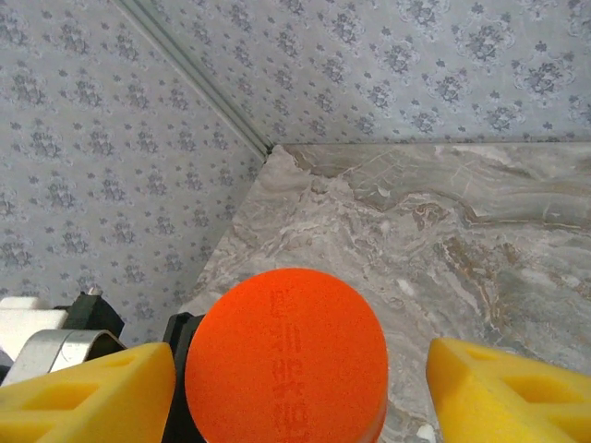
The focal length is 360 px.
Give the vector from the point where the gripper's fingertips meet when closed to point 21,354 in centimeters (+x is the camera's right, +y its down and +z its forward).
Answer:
(-8.3, 0.4, 1.2)

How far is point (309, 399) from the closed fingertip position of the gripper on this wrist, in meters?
0.02

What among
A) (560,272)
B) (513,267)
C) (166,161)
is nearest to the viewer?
(560,272)

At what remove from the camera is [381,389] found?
0.253ft

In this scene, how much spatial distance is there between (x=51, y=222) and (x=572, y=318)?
29.99 inches

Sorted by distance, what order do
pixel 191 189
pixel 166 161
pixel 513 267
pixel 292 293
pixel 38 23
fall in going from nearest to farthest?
pixel 292 293 → pixel 513 267 → pixel 38 23 → pixel 166 161 → pixel 191 189

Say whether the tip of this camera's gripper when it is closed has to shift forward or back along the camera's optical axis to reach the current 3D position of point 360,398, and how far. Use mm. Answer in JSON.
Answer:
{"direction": "back", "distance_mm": 17}

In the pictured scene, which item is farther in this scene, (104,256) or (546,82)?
(104,256)

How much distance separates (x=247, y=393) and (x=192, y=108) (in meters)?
0.78

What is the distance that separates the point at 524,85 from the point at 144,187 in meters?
0.67

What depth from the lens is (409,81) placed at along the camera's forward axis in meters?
0.54

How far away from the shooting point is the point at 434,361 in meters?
0.09

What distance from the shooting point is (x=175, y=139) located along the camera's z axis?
75.9 cm

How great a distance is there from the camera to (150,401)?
8.1 centimetres

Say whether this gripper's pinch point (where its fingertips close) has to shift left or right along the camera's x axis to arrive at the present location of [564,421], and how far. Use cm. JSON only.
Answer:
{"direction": "right", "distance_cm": 4.2}

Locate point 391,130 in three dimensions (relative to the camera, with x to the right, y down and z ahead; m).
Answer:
(0.174, -0.167, 0.657)

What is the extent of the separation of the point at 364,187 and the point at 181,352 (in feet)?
1.72

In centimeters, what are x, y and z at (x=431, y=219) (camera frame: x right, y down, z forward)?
(20.2, -0.4, 53.8)

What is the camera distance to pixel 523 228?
459 mm

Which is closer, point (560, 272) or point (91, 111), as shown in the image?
point (560, 272)

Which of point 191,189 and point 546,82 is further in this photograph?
point 191,189

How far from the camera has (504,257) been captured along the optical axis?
17.82 inches

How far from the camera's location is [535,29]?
398 millimetres

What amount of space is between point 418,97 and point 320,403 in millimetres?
568

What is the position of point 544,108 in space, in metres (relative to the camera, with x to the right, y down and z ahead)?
(0.331, -0.152, 0.477)

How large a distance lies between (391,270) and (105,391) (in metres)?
0.50

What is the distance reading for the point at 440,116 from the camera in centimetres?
57.6
